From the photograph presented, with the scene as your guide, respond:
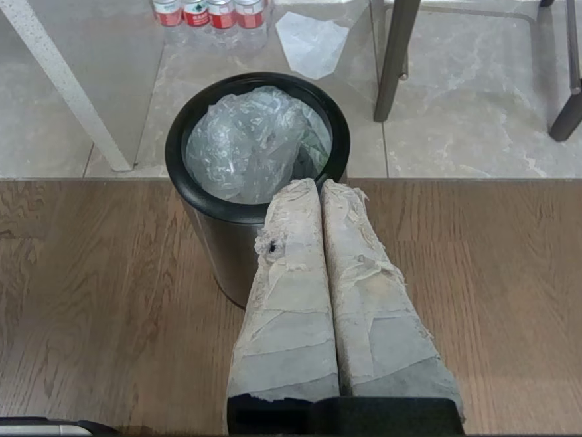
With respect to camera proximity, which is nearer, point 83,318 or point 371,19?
point 83,318

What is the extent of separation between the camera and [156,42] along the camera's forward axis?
3.264 feet

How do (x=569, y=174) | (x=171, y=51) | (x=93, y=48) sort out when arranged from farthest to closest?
(x=171, y=51) > (x=569, y=174) > (x=93, y=48)

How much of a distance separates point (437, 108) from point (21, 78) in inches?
38.55

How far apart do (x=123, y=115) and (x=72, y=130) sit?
19.4cm

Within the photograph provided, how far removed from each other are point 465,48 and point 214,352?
2.888 feet

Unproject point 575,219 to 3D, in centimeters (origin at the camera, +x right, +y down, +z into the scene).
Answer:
(52.2, 0.2, 79.7)

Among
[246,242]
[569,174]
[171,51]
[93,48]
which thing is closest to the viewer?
[246,242]

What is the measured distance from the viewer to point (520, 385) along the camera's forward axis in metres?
0.663

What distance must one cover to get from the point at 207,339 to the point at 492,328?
18.36 inches

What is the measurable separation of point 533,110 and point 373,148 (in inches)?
14.23

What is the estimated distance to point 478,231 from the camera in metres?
0.787

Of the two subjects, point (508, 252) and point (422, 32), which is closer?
point (508, 252)

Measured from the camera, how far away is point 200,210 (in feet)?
1.429

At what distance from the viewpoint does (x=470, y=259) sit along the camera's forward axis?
76.1 cm

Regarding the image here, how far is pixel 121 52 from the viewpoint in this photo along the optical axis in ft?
2.643

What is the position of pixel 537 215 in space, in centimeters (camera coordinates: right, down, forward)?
(45.3, -0.5, 80.0)

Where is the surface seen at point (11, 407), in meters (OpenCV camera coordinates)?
(-0.445, 0.300, 0.665)

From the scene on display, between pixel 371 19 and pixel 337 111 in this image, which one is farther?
pixel 371 19

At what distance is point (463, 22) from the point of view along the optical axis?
3.488ft

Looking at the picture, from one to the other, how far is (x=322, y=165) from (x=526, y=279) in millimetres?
475

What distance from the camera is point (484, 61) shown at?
996mm

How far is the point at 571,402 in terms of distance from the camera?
654 millimetres
